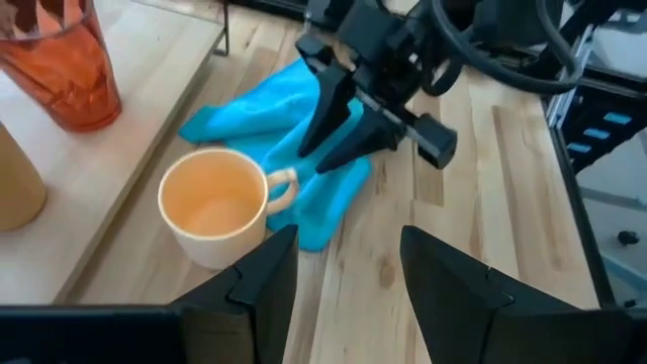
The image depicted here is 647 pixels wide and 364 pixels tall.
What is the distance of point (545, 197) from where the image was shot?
1.470 feet

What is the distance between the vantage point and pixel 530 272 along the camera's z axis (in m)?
0.382

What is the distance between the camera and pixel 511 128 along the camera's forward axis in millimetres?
513

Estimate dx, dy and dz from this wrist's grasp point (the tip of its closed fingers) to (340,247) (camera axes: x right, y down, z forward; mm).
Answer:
(6, 49, 249)

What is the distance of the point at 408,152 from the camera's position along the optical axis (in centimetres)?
45.0

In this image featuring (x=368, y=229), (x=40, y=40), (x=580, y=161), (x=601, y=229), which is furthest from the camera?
(x=601, y=229)

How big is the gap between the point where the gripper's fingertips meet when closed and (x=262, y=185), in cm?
19.0

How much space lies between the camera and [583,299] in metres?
0.374

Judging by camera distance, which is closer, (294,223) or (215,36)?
(294,223)

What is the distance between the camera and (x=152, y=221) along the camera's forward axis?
337mm

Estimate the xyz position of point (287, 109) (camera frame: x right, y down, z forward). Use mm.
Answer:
(-49, -97, 423)

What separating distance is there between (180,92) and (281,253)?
355 millimetres

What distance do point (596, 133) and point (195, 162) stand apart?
0.758 meters

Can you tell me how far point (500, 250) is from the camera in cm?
39.2

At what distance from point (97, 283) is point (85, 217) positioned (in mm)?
64

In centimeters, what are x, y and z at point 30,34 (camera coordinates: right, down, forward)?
(-23.6, -12.0, 26.0)

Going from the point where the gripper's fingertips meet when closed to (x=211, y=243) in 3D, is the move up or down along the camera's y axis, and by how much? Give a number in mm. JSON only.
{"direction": "down", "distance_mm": 27}

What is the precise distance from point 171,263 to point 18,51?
0.206m

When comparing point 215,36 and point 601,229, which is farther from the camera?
point 601,229

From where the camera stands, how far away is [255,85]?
1.533 feet

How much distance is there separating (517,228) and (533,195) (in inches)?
2.66

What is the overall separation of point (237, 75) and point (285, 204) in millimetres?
245

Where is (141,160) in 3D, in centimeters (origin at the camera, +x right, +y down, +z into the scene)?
(-18.3, -2.5, 32.3)

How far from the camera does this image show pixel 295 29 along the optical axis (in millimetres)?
553

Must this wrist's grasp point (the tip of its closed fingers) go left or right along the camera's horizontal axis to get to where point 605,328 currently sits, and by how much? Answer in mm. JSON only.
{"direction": "right", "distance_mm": 21}

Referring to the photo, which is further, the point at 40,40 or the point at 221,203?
the point at 221,203

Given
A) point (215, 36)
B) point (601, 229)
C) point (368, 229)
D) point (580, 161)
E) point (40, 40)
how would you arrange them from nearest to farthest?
1. point (40, 40)
2. point (368, 229)
3. point (215, 36)
4. point (580, 161)
5. point (601, 229)
